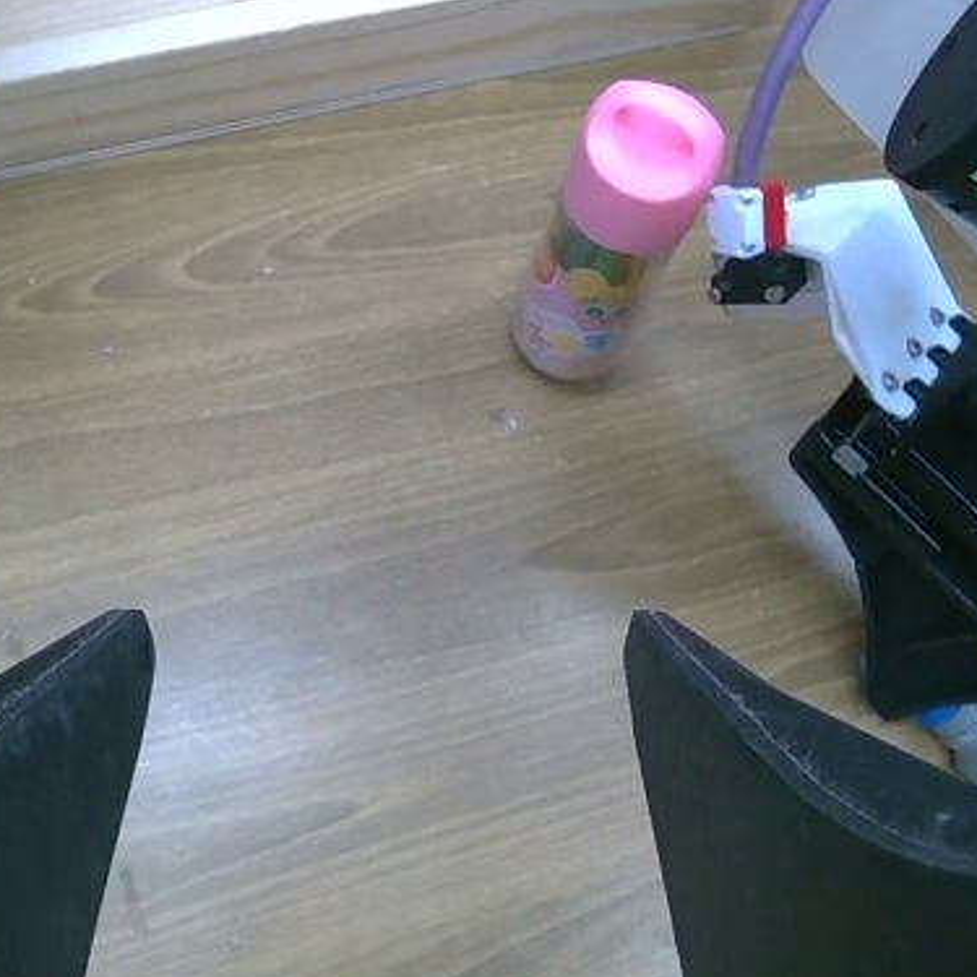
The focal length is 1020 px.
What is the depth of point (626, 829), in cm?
35.2
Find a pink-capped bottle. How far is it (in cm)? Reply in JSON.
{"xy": [650, 147], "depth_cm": 28.8}
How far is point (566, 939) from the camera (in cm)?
33.9
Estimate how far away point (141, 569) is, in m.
0.36
